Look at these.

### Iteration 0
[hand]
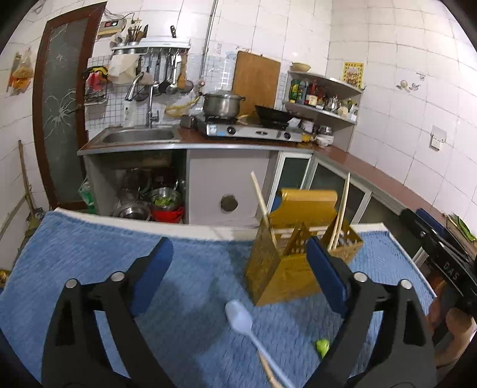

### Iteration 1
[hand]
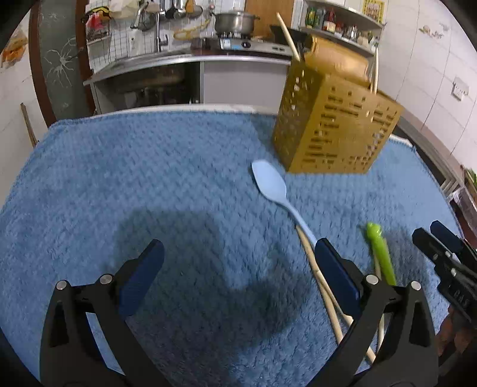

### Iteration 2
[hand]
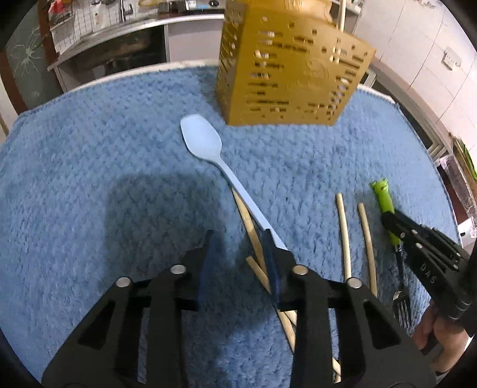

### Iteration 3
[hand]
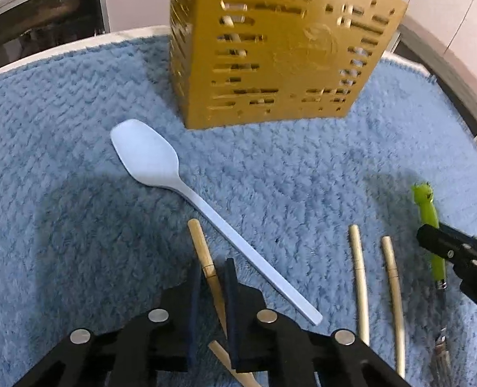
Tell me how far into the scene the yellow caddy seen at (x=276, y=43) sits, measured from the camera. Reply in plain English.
Approximately 12.8 cm.
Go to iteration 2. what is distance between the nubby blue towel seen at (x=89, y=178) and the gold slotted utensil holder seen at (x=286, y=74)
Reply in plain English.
They're about 21.1 cm apart.
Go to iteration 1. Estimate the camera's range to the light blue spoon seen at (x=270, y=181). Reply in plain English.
It's roughly 19.9 cm from the lens.
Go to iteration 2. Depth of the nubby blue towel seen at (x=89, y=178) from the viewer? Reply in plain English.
Estimated at 13.6 cm.
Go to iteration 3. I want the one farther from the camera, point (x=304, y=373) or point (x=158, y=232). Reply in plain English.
I think point (x=158, y=232).
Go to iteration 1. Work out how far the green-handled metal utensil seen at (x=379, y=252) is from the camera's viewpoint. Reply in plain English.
Around 14.7 cm.
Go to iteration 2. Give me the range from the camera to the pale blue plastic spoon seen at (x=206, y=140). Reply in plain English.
Roughly 16.5 cm from the viewpoint.
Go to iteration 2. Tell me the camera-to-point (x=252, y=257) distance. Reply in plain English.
Maybe 12.8 cm.
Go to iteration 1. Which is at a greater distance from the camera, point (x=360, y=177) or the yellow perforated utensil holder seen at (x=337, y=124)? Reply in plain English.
Point (x=360, y=177) is further away.
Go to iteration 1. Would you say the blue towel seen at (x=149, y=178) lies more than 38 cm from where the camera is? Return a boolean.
false
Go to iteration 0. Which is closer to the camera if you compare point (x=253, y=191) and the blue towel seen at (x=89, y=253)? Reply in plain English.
Should be the blue towel seen at (x=89, y=253).
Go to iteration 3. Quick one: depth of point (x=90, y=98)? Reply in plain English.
That's 17.3 cm.
